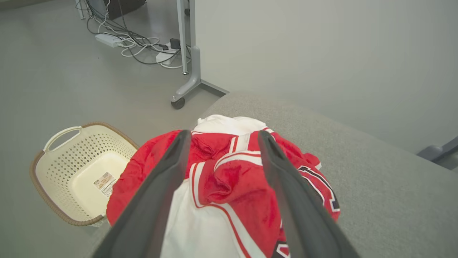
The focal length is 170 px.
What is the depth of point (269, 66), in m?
0.657
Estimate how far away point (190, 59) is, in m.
1.028
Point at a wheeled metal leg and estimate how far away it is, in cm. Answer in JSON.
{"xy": [186, 86], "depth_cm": 84.7}
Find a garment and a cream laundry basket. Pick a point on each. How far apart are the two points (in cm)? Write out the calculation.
Garment: pixel (229, 179), depth ~ 15.9 cm
Cream laundry basket: pixel (42, 157), depth ~ 47.0 cm
Offset in the image plane ~ 53.0 cm
Depth offset = 47.0 - 15.9 = 31.1 cm
Distance = sqrt(offset in the image plane**2 + depth offset**2) = sqrt(53.0**2 + 31.1**2) = 61.5 cm
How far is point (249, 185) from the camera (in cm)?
15.3
